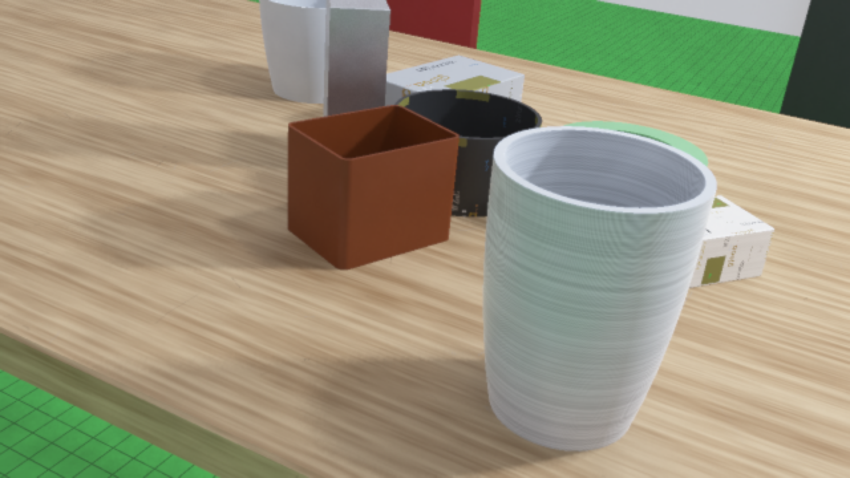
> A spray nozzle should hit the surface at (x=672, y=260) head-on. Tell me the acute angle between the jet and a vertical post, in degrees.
89 degrees.
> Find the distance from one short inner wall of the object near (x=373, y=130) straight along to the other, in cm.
8.6 centimetres.
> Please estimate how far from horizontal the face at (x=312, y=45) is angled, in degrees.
83 degrees.
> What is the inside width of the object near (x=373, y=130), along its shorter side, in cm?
6.7 centimetres.
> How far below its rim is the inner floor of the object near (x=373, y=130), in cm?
7.2 centimetres.
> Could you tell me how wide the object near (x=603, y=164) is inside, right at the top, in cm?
8.7 centimetres.
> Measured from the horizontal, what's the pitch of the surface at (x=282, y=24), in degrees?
85 degrees.
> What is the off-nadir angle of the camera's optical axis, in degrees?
63 degrees.
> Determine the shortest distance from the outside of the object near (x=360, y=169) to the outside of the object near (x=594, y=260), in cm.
12.0 centimetres.
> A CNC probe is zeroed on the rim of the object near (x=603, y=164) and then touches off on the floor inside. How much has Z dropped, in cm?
12.8 centimetres.
